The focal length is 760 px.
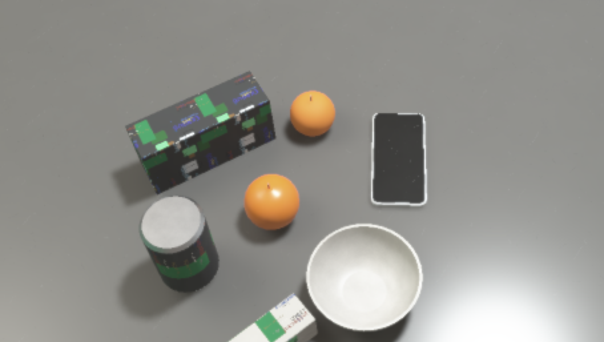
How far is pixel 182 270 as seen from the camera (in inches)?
34.49

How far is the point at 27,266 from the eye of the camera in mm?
964

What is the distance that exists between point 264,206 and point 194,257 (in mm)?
107

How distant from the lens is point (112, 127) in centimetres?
107.6

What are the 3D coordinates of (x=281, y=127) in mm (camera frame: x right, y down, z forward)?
(-29, -61, 1055)

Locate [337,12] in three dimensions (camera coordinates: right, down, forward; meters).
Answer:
(0.055, -0.247, 1.170)

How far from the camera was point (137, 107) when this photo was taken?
3.587ft

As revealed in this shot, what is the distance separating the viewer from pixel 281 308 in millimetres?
862

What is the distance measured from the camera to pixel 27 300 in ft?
3.08

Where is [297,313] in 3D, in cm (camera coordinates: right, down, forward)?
(-0.5, 15.8, 85.7)

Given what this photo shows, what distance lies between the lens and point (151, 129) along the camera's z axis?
96.0 cm

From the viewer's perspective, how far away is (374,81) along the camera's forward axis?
1.09 m

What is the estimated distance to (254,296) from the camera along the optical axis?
91.9 cm
